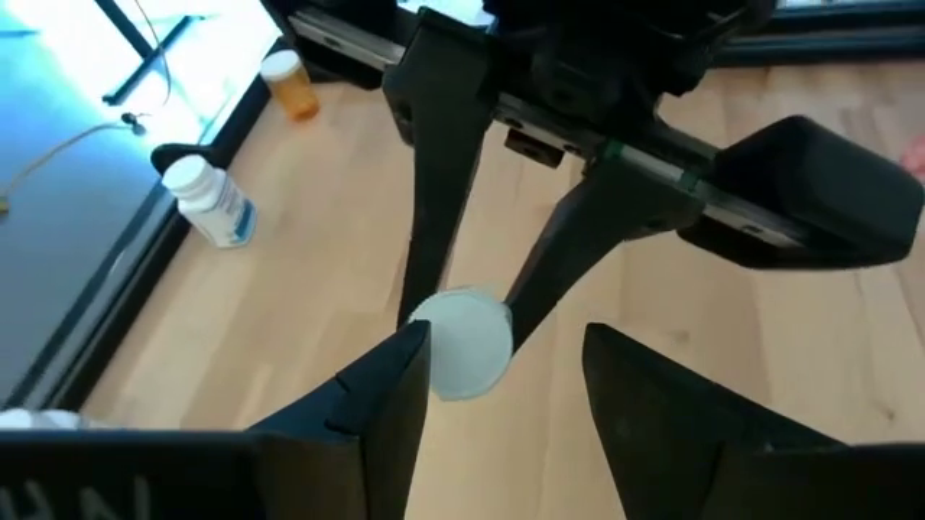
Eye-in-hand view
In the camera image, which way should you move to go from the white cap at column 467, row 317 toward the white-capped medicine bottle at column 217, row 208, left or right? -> Left
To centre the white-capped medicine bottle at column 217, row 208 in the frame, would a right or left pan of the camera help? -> Left
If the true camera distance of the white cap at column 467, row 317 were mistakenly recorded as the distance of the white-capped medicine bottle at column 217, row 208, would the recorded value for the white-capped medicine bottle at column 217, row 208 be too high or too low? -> Too low
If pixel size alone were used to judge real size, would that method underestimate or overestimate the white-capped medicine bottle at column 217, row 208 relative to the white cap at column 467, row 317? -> Underestimate
